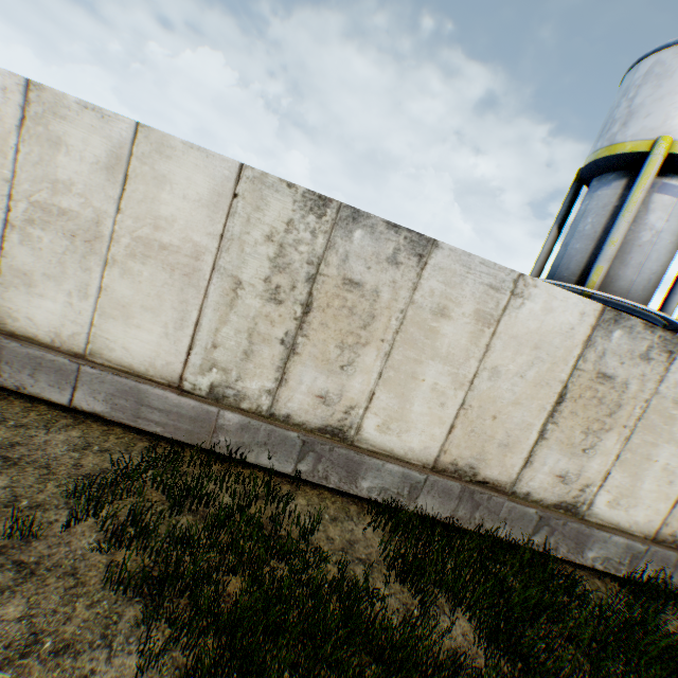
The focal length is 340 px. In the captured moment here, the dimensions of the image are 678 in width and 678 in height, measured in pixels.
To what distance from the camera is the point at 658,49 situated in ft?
33.8

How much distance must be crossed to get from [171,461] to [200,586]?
1.86 meters

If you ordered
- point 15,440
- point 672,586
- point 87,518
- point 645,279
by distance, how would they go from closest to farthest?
point 87,518, point 15,440, point 672,586, point 645,279

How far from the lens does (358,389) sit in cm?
457

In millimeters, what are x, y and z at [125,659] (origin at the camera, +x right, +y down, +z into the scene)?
(-1497, 2247, 2377)

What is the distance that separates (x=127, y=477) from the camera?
3.72 metres

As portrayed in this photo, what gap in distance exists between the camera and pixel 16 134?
3834 millimetres

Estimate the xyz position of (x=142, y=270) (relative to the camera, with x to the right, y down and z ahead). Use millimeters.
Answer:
(-2421, -842, 4176)

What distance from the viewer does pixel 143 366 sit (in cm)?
442

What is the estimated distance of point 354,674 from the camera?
277cm

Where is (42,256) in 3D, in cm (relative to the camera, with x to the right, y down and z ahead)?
(-359, -99, 411)

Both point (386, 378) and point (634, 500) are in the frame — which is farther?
point (634, 500)

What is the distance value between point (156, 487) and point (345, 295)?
10.3 feet

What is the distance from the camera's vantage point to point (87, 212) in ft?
13.2

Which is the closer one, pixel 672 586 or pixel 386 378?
pixel 386 378

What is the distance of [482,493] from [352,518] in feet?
6.34

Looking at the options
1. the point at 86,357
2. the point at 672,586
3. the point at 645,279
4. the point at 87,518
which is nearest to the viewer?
the point at 87,518

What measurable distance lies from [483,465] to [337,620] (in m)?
2.97

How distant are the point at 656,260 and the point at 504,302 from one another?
33.0ft

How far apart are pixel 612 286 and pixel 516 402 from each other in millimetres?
9067

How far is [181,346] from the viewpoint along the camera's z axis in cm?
438

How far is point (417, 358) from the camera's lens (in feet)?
14.8
